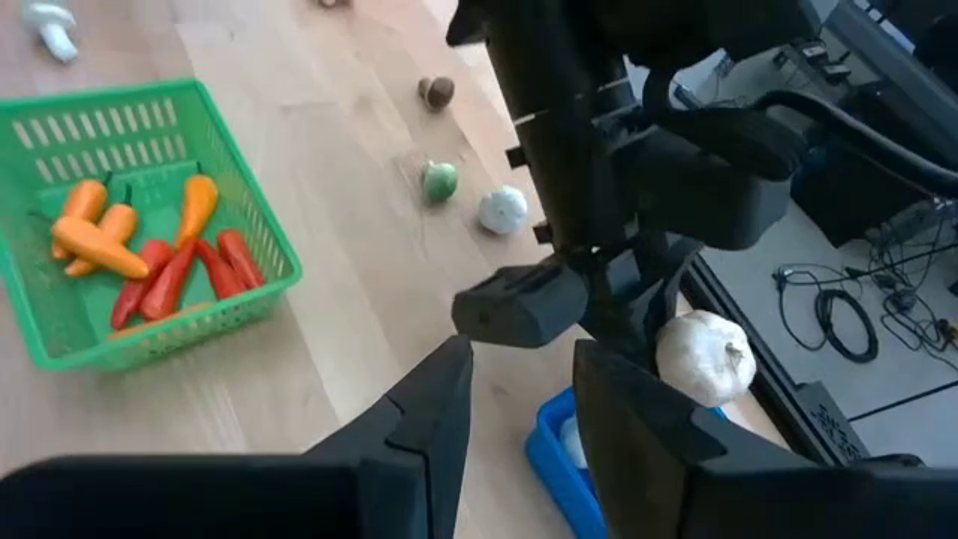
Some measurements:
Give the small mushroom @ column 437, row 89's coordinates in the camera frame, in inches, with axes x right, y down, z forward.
(-1.5, -6.1, 16.2)
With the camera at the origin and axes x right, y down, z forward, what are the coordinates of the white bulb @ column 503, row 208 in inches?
(0.6, -1.9, 14.3)
